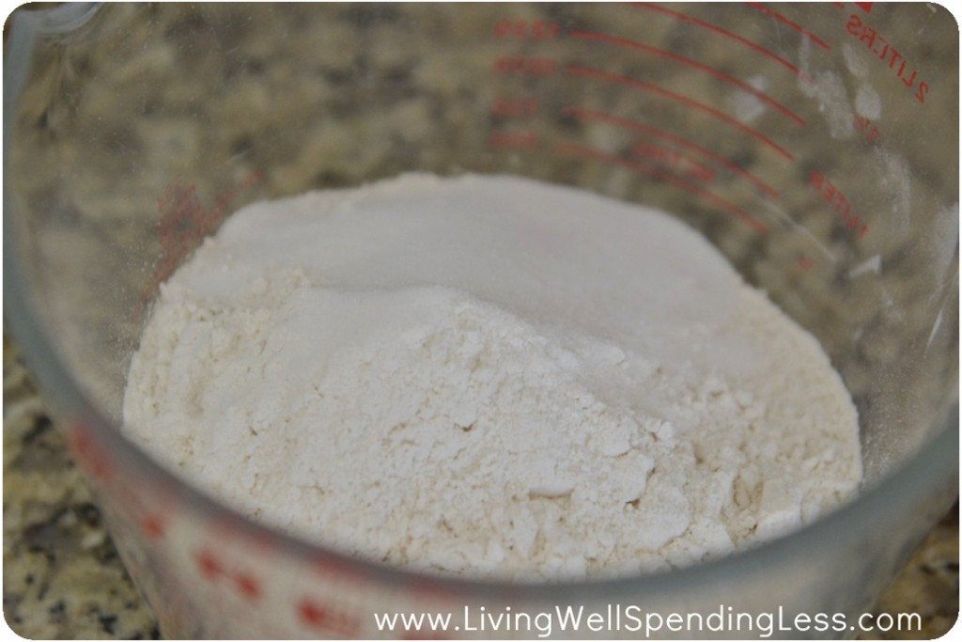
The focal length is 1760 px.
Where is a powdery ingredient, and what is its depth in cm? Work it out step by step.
Location: (488, 383)
Edge pixels: (142, 336), (857, 435)
Span in the image = sqrt((857 - 142)**2 + (435 - 336)**2) = 722 px
Actual span ~ 14.0 cm
Distance from the camera = focal length * actual span / span in the image = 1760 * 14.0 / 722 = 34.1 cm
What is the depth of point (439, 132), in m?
0.41
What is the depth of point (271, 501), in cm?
32.1
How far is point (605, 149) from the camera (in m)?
0.41
